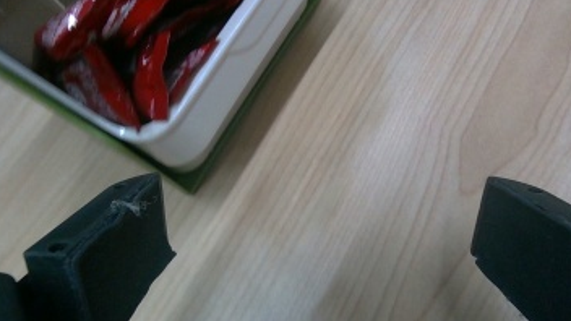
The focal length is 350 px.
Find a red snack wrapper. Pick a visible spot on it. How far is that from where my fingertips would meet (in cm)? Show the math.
Where the fingertips would meet: pixel (317, 203), depth ≈ 11.4 cm
Red snack wrapper: pixel (90, 78), depth ≈ 10.6 cm
Forward = object depth − fingertip depth = 10.6 − 11.4 = -0.8 cm
Right of the fingertips ≈ -7.0 cm
Down from the fingertips ≈ -3.8 cm
Total distance = √(forward² + right² + down²) = √((-0.8)² + (-7.0)² + (-3.8)²) = 8.0 cm
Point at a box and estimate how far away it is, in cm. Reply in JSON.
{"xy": [192, 135], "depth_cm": 12.1}
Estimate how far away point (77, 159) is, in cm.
23.6
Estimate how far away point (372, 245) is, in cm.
13.3
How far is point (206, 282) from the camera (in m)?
0.155
